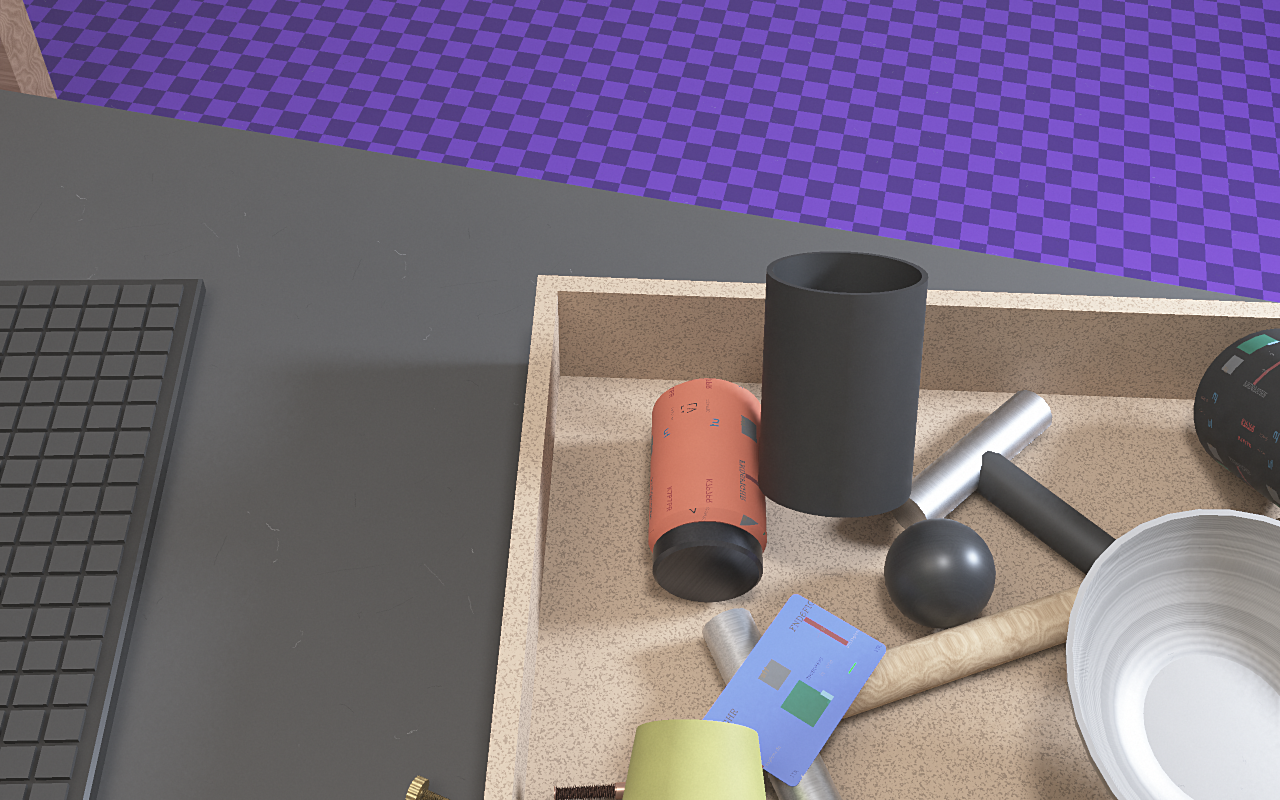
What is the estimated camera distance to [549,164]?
196.5 centimetres

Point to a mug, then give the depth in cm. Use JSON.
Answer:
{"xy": [841, 382], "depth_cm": 69.1}

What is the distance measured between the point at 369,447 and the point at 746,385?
222mm

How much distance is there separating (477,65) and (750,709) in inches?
61.59

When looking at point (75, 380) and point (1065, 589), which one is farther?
point (75, 380)

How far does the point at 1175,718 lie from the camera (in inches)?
26.02

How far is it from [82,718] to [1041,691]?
0.471 meters

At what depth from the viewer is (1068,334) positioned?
823 millimetres

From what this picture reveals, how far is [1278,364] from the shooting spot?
2.489ft

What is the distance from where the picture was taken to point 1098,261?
187.2 cm

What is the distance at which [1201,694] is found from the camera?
0.670 metres

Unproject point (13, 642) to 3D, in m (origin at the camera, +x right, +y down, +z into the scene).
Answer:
(-0.311, 0.120, 0.724)

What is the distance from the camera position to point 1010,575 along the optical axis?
78.1 cm

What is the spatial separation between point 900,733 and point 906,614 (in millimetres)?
59

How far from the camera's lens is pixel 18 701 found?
0.703 metres

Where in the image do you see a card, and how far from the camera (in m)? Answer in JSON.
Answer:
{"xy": [798, 685], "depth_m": 0.701}

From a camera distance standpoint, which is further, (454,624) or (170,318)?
(170,318)

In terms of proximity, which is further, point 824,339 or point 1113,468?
point 1113,468

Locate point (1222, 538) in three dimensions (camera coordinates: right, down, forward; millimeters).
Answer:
(272, 65, 680)
